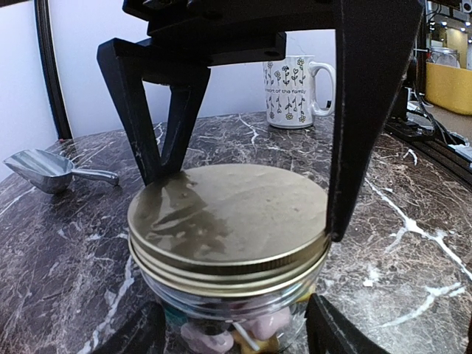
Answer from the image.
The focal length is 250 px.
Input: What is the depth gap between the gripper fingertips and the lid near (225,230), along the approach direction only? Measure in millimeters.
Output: 6 millimeters
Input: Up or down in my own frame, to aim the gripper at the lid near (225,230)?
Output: up
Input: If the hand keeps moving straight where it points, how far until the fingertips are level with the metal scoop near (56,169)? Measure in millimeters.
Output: 205 millimeters
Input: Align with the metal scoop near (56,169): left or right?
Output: left
